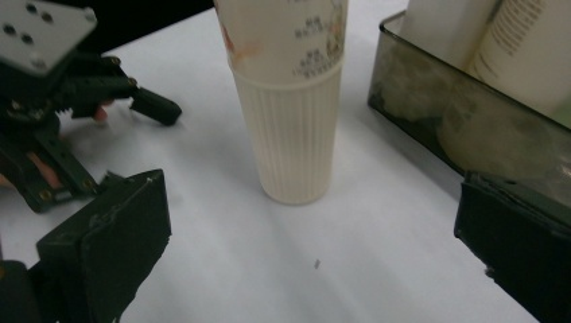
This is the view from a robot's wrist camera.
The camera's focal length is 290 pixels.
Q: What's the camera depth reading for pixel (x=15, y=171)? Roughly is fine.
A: 169 millimetres
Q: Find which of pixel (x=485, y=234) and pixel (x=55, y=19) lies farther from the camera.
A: pixel (x=55, y=19)
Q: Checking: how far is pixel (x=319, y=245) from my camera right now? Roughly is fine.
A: 200 millimetres
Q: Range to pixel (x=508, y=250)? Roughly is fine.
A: 68 millimetres
